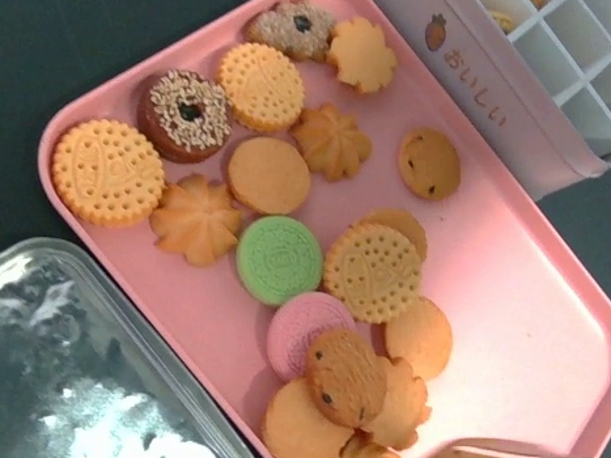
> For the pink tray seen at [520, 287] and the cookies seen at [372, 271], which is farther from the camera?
pink tray
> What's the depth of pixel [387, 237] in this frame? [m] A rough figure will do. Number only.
0.27
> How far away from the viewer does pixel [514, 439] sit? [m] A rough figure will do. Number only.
0.31
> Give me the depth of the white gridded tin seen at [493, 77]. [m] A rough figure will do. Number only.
0.33
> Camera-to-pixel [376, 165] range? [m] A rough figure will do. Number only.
0.32
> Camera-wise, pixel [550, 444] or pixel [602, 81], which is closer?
pixel [550, 444]
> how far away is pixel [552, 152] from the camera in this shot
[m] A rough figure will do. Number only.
0.33
